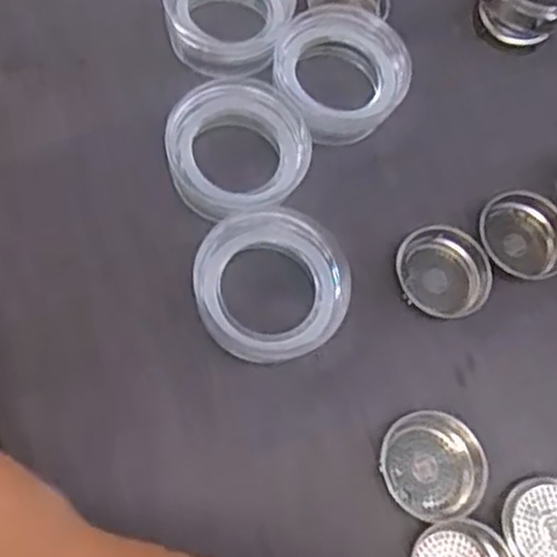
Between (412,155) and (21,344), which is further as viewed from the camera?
(412,155)

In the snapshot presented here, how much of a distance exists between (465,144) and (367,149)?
59 mm

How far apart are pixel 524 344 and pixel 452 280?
4.5 centimetres

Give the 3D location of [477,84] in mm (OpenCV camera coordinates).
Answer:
(112, -111, 441)

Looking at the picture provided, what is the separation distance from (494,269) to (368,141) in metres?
0.09

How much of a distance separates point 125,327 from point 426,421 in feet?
0.46

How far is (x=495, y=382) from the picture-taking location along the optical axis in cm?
37.9

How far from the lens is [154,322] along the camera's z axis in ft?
1.15

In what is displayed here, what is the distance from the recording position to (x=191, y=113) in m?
0.38

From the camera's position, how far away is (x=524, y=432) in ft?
1.22

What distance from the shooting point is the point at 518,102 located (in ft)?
1.44

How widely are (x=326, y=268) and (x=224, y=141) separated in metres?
0.09

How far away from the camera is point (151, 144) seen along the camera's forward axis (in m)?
0.37

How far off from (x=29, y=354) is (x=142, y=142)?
115mm

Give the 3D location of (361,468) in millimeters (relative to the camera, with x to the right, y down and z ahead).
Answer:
(35, 82, 353)

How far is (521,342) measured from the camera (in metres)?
0.39

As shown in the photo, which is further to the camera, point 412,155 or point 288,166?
point 412,155

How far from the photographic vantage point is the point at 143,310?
1.149 ft

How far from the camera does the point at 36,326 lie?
1.132ft

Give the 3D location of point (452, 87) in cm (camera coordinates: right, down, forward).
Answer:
(9.7, -10.8, 43.7)
